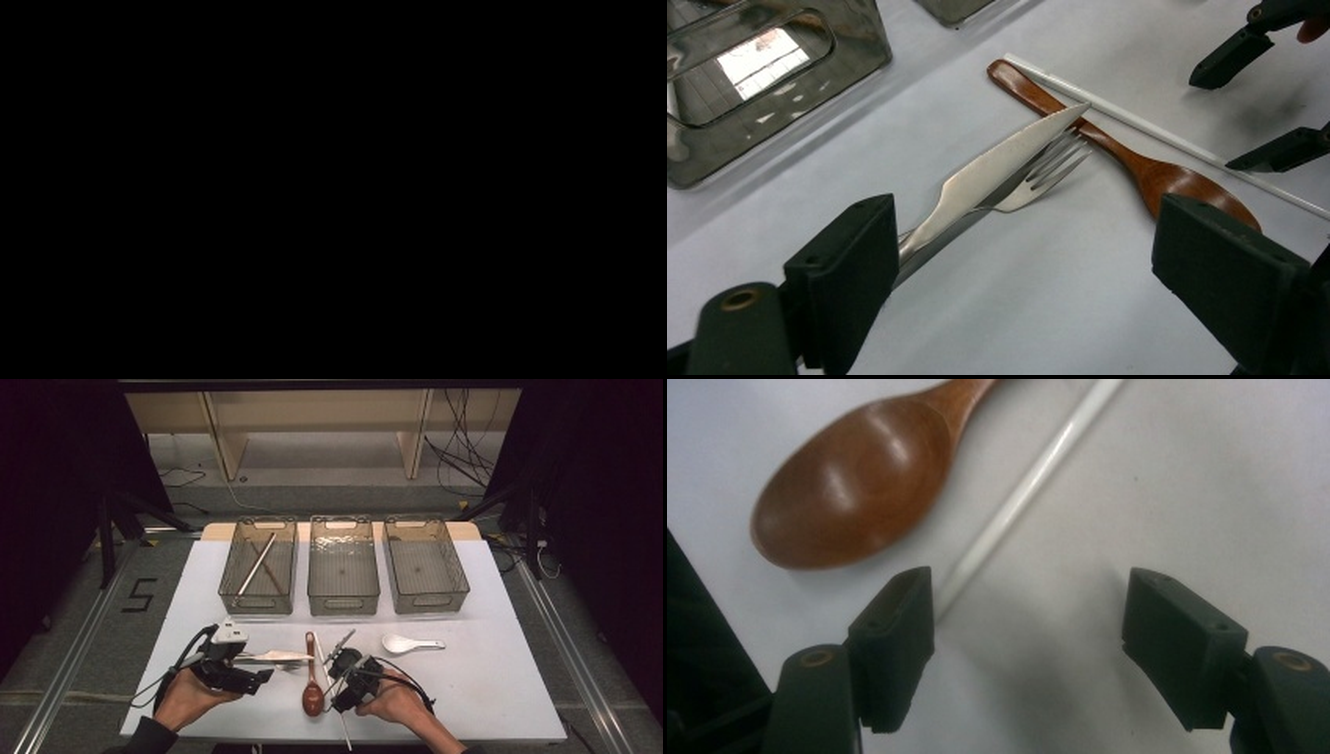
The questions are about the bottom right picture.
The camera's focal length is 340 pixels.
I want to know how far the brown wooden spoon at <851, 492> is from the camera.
9.7 cm
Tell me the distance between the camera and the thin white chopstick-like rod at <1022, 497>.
11.1 cm
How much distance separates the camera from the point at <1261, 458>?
10.8 cm
